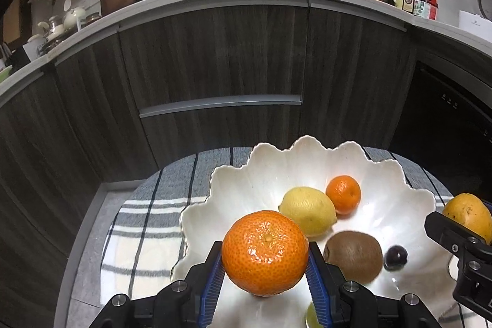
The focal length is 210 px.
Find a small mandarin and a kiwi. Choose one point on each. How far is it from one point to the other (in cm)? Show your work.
Small mandarin: pixel (343, 194), depth: about 23.7 cm
Kiwi: pixel (353, 256), depth: about 17.3 cm
Offset in the image plane: about 5.6 cm
Depth offset = 23.7 - 17.3 = 6.4 cm
Total distance = sqrt(offset in the image plane^2 + depth offset^2) = sqrt(5.6^2 + 6.4^2) = 8.5 cm
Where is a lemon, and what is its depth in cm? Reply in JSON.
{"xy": [308, 210], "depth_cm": 20.6}
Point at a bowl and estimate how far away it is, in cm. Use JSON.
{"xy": [232, 179], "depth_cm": 23.6}
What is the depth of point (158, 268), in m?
0.217
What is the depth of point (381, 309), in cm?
6.3
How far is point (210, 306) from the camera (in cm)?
7.4
